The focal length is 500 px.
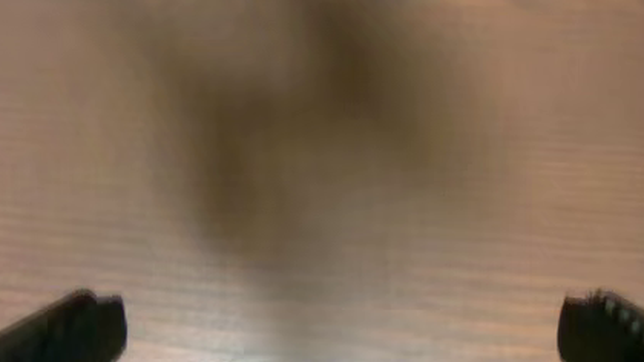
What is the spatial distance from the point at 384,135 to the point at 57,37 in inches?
6.67

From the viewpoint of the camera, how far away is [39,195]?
0.773 ft

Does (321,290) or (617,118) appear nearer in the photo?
(321,290)

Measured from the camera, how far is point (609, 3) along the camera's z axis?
26.7 centimetres

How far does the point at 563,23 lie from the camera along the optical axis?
26.3 cm

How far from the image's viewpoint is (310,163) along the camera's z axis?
245mm

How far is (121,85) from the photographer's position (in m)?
0.245

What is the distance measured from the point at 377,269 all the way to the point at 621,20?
0.196 m

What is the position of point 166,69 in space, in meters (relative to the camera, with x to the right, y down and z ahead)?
(-0.077, -0.055, 0.248)

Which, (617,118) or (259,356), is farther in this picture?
(617,118)

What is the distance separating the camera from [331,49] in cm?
25.4

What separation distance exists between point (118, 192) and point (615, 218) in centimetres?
24.5

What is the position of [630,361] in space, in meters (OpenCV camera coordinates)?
(0.051, 0.030, 0.081)

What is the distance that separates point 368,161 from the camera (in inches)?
9.69

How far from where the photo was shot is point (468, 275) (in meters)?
0.240

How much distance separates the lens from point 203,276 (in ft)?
0.769

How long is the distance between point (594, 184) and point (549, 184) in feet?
0.080

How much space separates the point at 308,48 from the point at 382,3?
4.7cm

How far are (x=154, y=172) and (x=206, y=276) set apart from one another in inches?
2.16

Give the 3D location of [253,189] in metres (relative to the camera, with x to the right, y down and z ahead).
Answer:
(-0.032, 0.004, 0.241)
